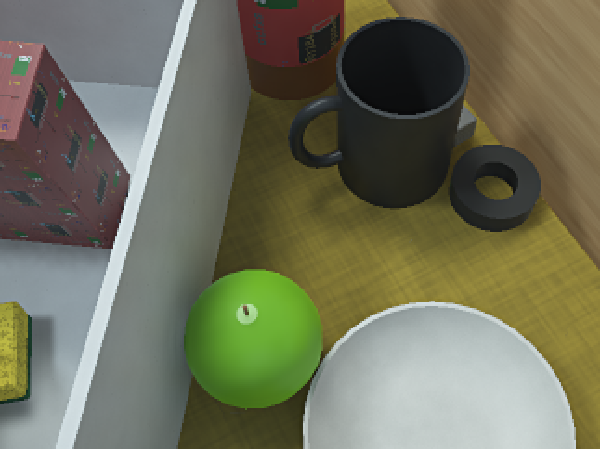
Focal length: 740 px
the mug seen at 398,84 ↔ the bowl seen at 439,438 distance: 0.253m
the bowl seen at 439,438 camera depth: 0.450m
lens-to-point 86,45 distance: 0.566m
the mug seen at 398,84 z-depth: 0.540m
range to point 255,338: 0.413m
